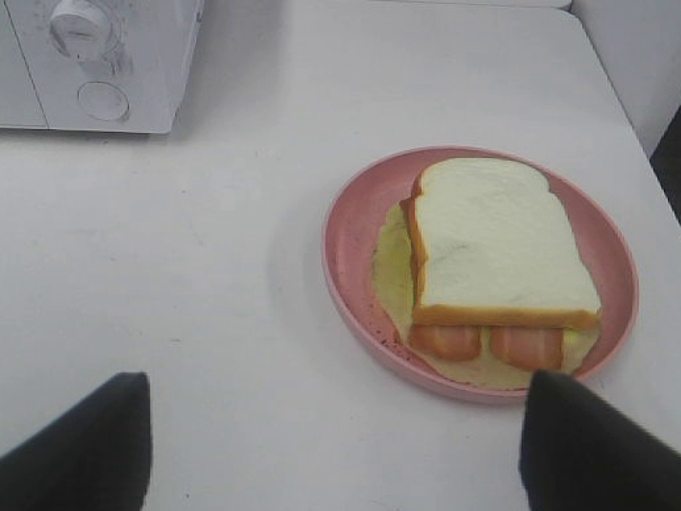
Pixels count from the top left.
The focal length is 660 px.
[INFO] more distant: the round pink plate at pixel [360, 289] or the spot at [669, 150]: the spot at [669, 150]
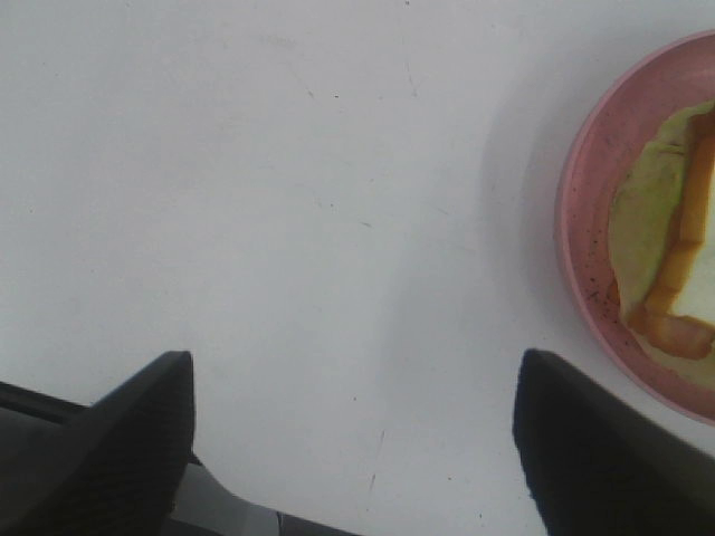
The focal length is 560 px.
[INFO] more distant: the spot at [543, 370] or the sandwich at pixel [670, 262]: the sandwich at pixel [670, 262]
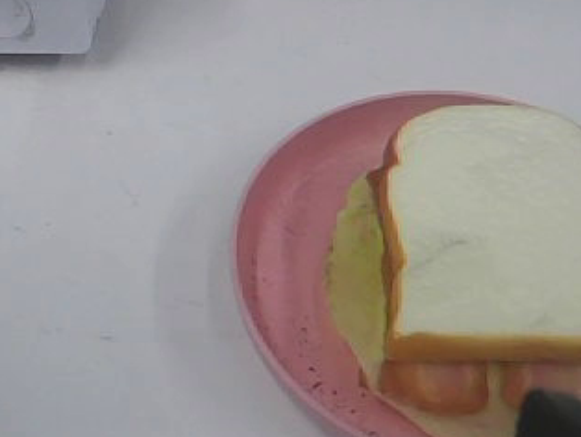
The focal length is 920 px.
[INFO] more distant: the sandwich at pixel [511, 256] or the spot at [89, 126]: the spot at [89, 126]
